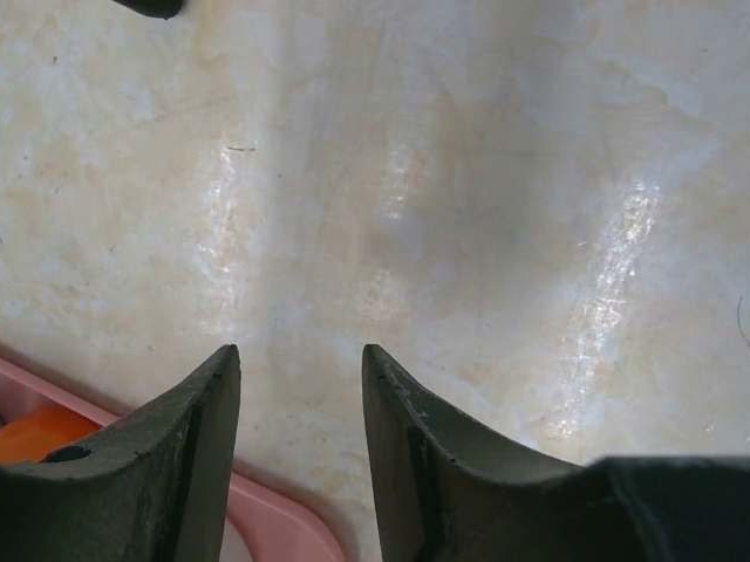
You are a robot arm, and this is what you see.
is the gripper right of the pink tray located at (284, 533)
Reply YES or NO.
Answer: YES.
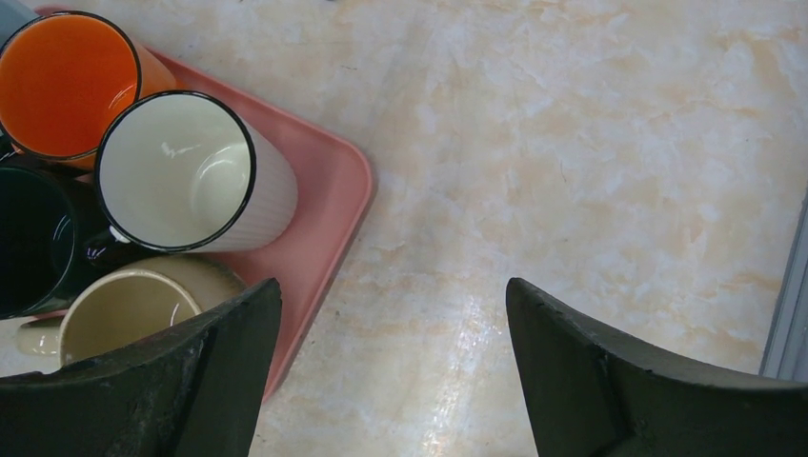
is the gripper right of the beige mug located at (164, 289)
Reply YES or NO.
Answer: YES.
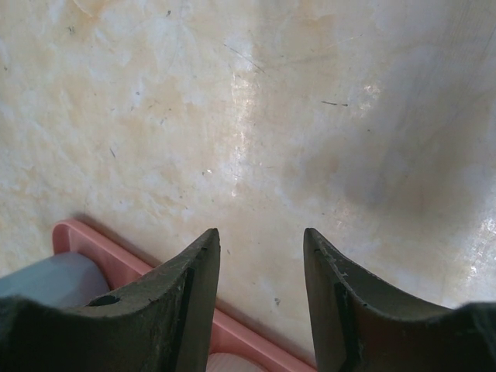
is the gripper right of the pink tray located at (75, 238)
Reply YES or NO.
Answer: YES.
